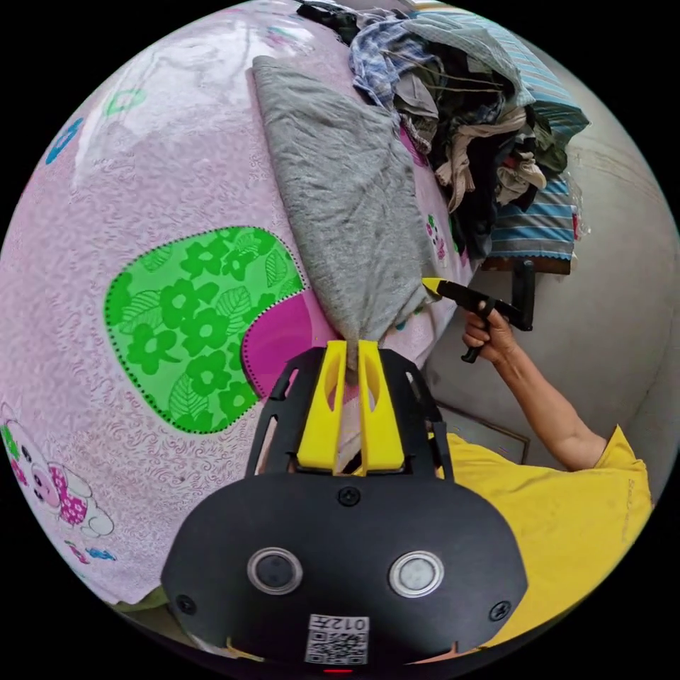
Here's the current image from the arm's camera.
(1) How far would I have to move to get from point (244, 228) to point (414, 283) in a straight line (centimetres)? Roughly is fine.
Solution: about 27 cm
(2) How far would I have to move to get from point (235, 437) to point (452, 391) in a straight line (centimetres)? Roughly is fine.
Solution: about 265 cm
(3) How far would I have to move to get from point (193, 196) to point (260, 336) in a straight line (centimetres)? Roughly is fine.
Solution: about 13 cm
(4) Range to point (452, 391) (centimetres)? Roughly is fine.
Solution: about 228 cm
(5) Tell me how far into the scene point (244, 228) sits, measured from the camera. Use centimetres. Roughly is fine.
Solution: about 13 cm
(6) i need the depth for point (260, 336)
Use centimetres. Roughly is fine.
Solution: about 16 cm
